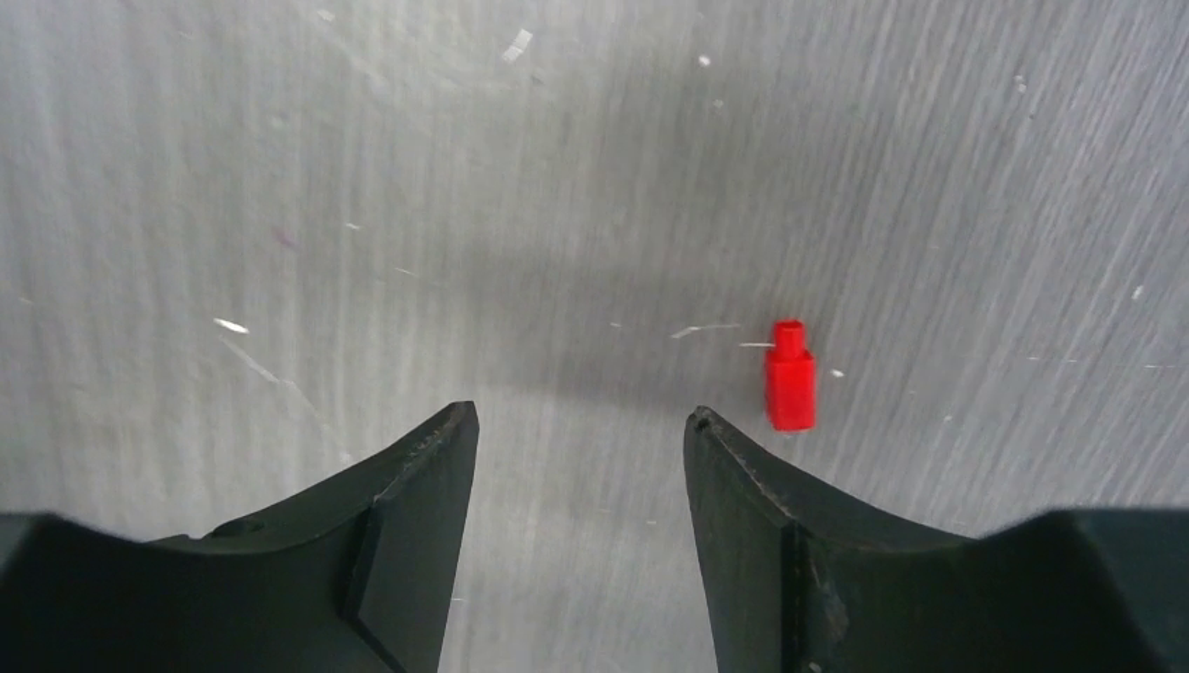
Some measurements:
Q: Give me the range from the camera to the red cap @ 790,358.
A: 18.2 centimeters
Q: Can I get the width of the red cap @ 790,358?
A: 1.4 centimeters
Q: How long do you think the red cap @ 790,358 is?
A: 3.4 centimeters
